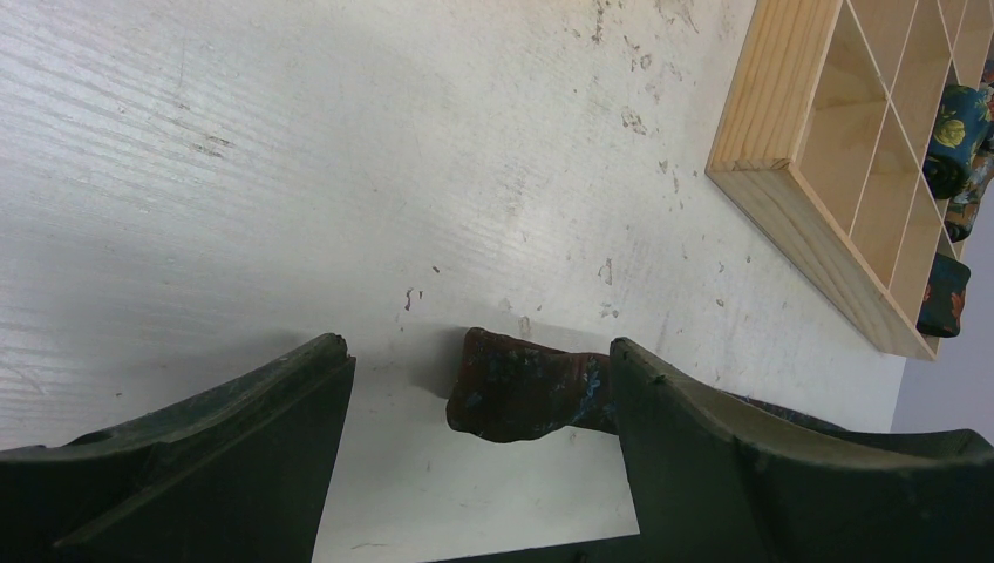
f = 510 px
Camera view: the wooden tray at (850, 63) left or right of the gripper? Right, as far as I can tell.
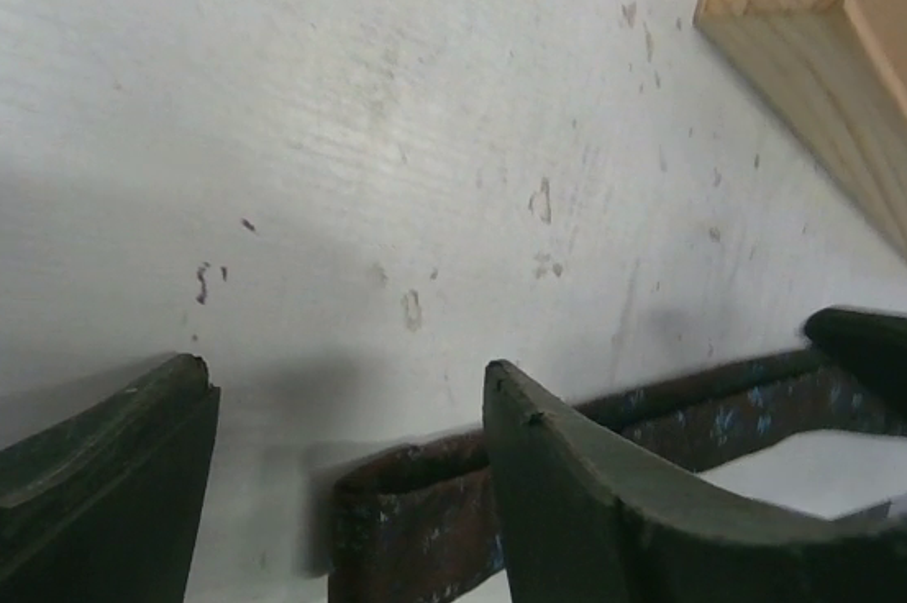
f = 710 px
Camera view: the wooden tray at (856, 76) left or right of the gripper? Right, as far as I can tell.
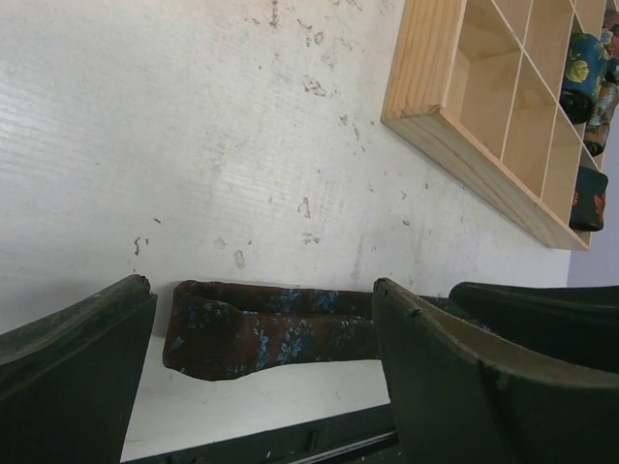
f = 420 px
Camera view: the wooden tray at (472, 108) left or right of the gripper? Right, as far as I can tell.
